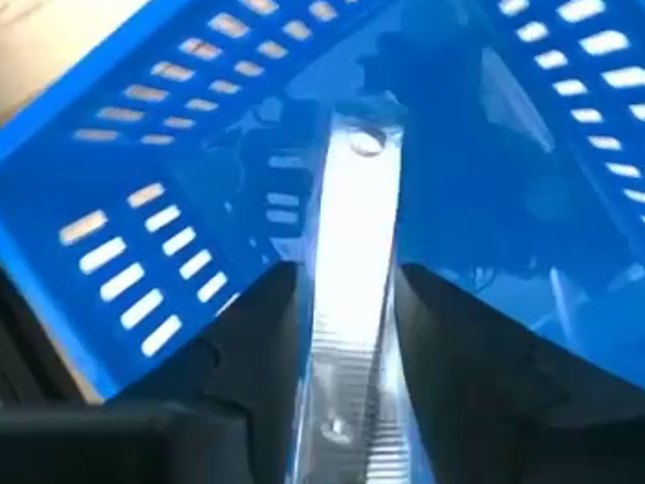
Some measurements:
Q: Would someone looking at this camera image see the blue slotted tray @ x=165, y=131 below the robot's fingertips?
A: No.
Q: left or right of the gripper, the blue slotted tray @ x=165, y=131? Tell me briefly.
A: Left, judging by the image.
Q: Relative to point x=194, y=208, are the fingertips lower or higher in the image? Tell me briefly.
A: In the image, the fingertips appear lower than point x=194, y=208.
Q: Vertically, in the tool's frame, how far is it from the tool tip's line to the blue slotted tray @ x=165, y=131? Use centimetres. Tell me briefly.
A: 2.2 cm up in the tool frame.
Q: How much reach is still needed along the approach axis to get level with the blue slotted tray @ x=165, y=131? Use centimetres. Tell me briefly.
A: Around 3.5 cm forward.
